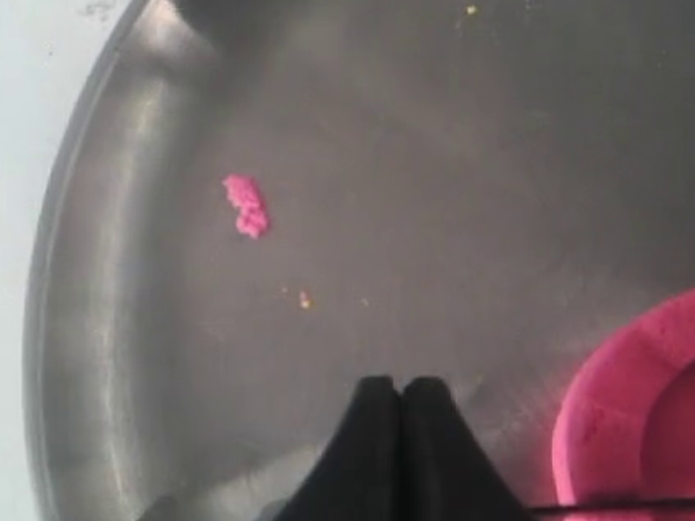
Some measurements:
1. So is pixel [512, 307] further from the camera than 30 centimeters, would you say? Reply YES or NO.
NO.
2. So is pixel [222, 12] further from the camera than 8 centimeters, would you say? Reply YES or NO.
YES.
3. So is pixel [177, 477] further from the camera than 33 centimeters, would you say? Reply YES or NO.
NO.
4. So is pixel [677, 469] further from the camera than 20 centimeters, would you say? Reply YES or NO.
NO.
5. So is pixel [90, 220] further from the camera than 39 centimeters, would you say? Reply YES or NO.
NO.
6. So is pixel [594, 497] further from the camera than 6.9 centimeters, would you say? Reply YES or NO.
YES.
